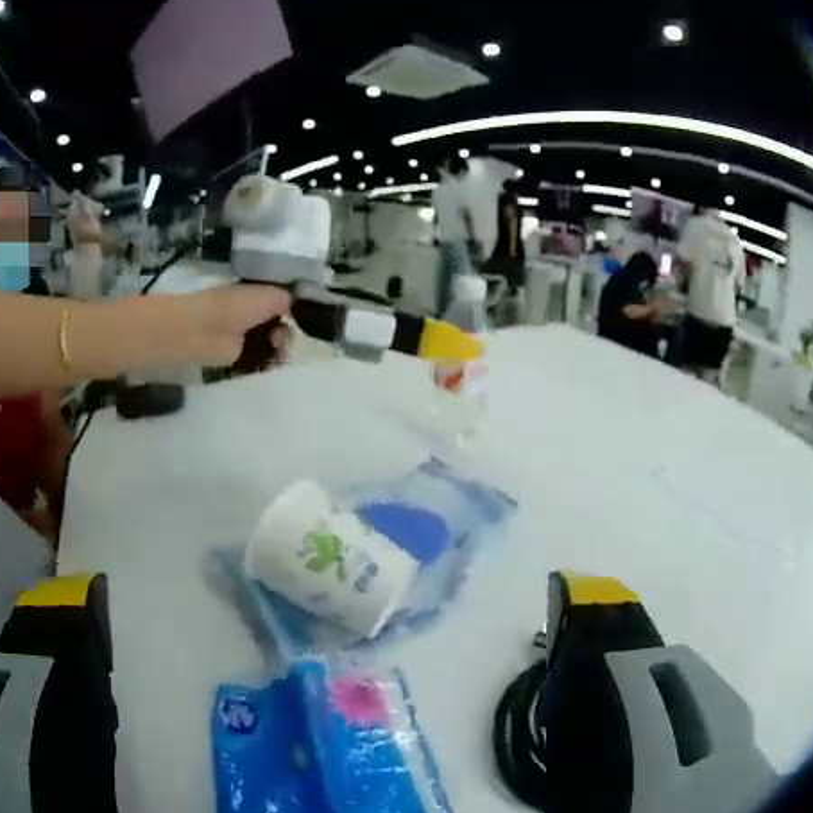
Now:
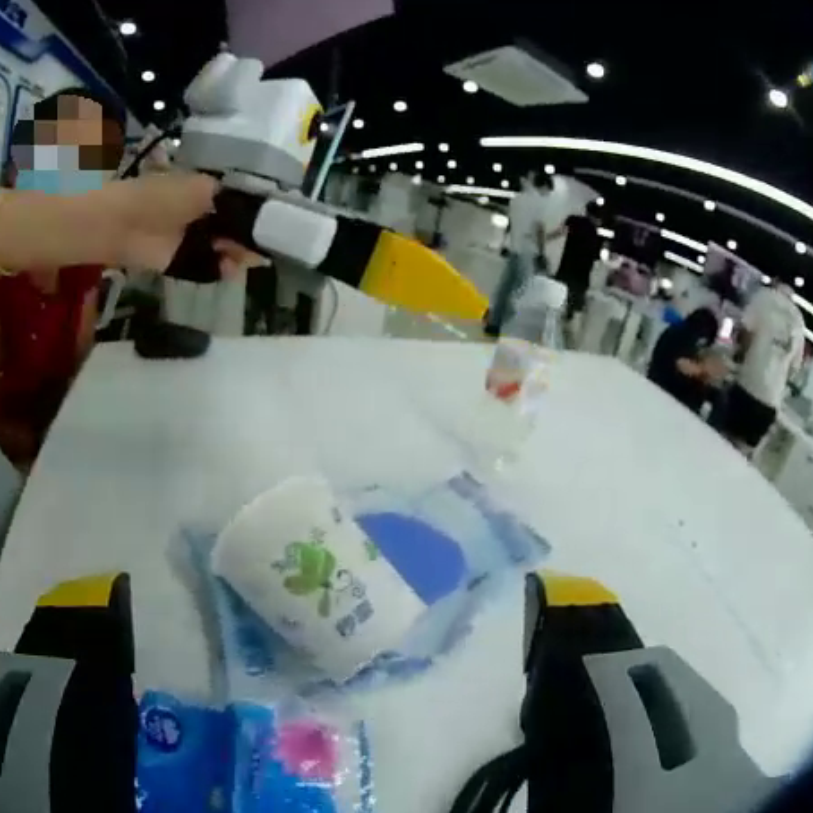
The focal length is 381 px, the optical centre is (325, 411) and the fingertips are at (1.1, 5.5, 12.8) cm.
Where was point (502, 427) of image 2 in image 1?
[457, 412]
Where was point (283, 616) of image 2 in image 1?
[311, 594]
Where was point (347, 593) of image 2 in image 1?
[357, 561]
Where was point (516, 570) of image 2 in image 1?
[493, 527]
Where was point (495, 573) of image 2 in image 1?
[475, 531]
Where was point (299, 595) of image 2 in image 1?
[320, 571]
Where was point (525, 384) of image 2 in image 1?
[468, 369]
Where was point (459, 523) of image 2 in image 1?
[435, 498]
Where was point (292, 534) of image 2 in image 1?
[304, 527]
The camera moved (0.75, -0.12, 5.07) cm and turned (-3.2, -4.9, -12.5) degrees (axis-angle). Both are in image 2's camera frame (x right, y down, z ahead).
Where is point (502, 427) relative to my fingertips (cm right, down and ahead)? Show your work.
In image 1: (457, 412)
Lens distortion: too large to triangulate
Depth by eye ≈ 31.6 cm
Right of the camera ≈ 15.9 cm
Down from the camera ≈ 1.4 cm
Offset = (right, down, depth) - fingertips = (15.9, 1.4, 31.6) - (1.1, 5.5, 12.8) = (14.8, -4.1, 18.8) cm
Would closing now pinch that exact spot? no
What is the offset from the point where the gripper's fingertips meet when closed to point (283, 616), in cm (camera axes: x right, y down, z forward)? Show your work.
In image 1: (311, 594)
Lens distortion: too large to triangulate
Depth by eye ≈ 13.5 cm
Right of the camera ≈ -1.6 cm
Down from the camera ≈ 8.2 cm
Offset = (right, down, depth) - fingertips = (-1.6, 8.2, 13.5) - (1.1, 5.5, 12.8) = (-2.7, 2.7, 0.7) cm
Would closing now pinch that exact spot? no
